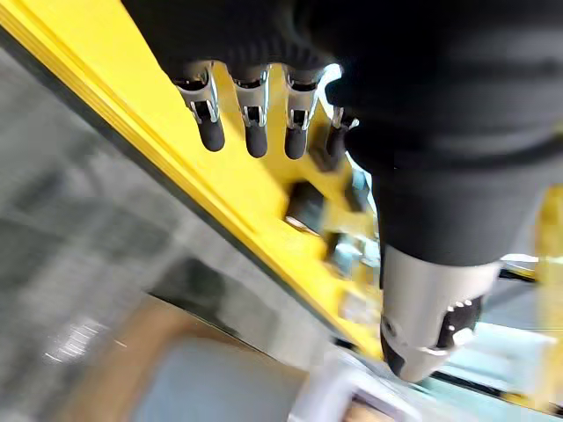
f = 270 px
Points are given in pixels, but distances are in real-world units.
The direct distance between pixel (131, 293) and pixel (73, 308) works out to 8.4 cm.
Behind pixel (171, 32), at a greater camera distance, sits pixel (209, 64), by 3.6 cm.
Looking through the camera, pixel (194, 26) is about 7.0 cm away.
